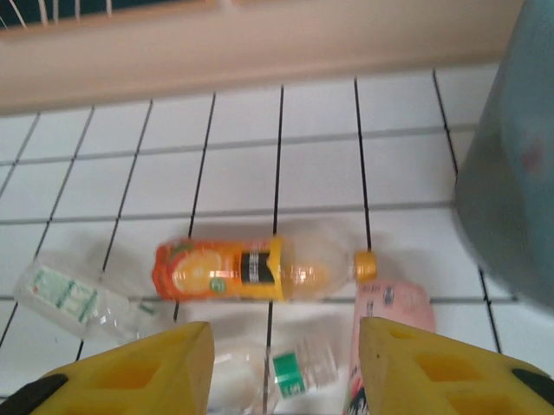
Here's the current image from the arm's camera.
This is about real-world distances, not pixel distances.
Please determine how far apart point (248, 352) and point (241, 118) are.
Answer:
Roughly 297 millimeters
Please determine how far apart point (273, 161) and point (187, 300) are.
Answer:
Roughly 193 millimeters
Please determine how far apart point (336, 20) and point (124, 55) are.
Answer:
Roughly 304 millimeters
